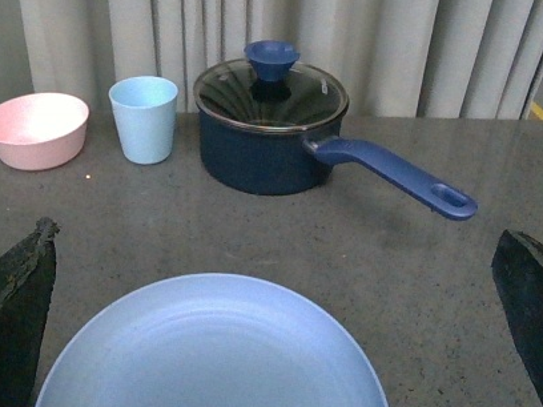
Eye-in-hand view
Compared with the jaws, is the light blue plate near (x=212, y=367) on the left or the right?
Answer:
The answer is left.
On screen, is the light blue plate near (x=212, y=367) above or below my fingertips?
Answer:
In the 2D image, the light blue plate near (x=212, y=367) is below the fingertips.
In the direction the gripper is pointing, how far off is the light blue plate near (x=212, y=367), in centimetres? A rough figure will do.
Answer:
The light blue plate near (x=212, y=367) is 17 centimetres ahead.
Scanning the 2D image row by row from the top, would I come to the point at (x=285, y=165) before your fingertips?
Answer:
Yes.
